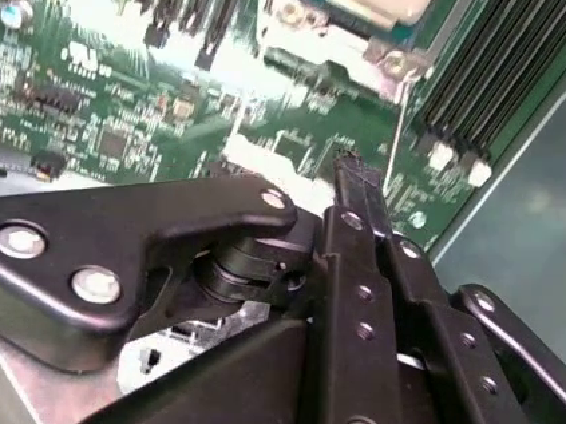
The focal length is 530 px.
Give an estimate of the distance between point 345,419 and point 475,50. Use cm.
18.5 centimetres

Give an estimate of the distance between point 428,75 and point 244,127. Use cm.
8.1 centimetres

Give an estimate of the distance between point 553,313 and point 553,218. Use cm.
3.8 centimetres

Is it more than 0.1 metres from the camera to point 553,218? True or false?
True

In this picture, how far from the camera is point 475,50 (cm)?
21.1 centimetres

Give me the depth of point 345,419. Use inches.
2.6 inches

